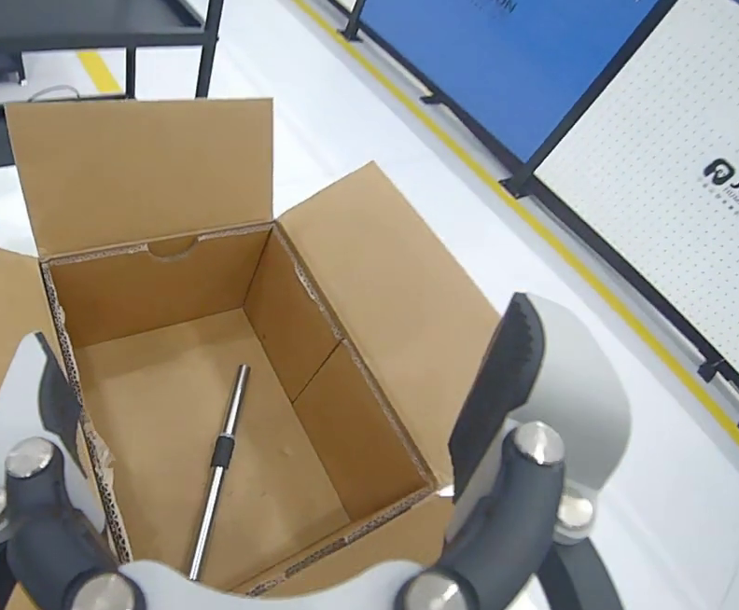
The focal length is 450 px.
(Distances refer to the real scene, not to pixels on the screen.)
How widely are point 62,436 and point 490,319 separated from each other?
14.02 inches

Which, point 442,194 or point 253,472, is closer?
point 253,472

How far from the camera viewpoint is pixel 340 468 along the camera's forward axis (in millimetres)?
469

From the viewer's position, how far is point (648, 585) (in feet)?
4.536

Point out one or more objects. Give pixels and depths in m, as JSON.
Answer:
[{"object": "box floor", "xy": [169, 411], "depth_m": 0.451}]

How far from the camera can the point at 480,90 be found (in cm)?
238.0

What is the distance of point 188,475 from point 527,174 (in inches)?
90.48

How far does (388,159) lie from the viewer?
206.3 centimetres

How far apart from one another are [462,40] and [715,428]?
2061mm

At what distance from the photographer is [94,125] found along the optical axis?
31.5 centimetres

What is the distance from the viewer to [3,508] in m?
0.067

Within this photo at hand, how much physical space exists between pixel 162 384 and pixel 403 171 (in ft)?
5.813

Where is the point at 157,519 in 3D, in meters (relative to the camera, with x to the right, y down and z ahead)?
(-0.196, 0.203, 0.395)

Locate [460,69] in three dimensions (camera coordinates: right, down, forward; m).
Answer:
(0.482, -1.233, 2.403)

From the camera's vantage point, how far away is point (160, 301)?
1.512 ft

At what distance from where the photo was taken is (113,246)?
36.6 centimetres

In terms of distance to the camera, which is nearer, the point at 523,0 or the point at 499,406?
the point at 499,406

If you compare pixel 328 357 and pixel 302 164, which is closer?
pixel 328 357
